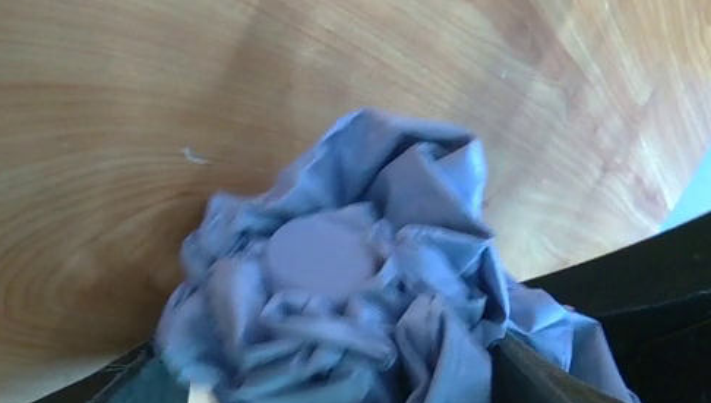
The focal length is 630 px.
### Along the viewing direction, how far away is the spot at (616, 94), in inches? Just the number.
12.9

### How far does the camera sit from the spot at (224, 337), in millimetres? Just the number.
111

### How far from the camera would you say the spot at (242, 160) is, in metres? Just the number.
0.138

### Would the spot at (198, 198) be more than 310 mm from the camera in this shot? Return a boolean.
false

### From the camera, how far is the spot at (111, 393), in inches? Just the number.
3.8

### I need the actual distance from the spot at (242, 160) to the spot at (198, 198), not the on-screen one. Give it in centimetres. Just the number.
1.3

